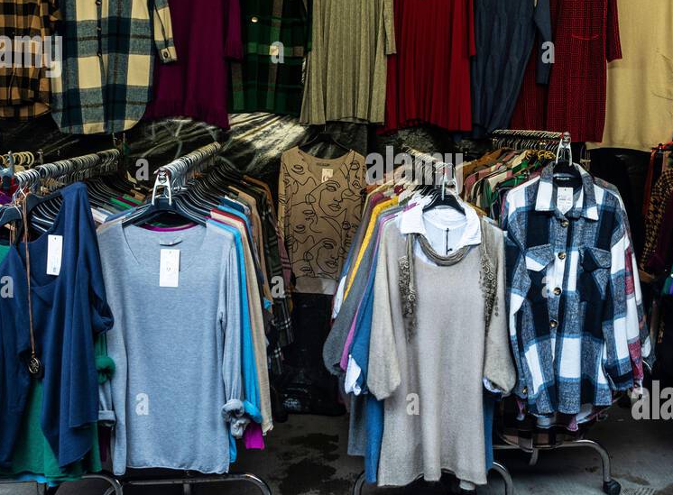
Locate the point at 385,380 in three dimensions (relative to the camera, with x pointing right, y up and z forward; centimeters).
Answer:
(17, -46, 291)

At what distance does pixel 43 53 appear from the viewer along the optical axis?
4.20 meters

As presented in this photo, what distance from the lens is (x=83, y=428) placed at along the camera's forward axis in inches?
112

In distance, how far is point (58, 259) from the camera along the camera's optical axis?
2.78 metres

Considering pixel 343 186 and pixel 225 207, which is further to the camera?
pixel 343 186

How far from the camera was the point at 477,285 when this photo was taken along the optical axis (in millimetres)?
2999

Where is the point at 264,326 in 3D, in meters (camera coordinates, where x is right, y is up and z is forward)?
(-0.28, -0.31, 3.36)

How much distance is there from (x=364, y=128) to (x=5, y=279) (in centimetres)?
226

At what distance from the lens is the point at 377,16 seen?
4222mm

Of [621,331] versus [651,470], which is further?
[651,470]

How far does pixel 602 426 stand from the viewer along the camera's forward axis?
418 centimetres

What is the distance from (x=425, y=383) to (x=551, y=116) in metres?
1.92

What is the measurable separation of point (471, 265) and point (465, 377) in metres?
0.41

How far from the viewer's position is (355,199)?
4.40 meters

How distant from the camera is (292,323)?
181 inches

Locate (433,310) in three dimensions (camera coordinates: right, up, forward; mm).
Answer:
(351, -227, 3006)

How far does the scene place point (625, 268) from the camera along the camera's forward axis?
10.1ft

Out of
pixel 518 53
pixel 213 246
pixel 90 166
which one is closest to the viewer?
pixel 213 246

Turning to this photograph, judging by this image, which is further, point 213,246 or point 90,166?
point 90,166

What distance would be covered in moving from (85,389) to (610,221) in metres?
1.94

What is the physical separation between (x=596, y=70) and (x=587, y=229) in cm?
150

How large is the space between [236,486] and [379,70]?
2099 millimetres

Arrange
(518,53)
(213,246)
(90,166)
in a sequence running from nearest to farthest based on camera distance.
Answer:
(213,246)
(90,166)
(518,53)
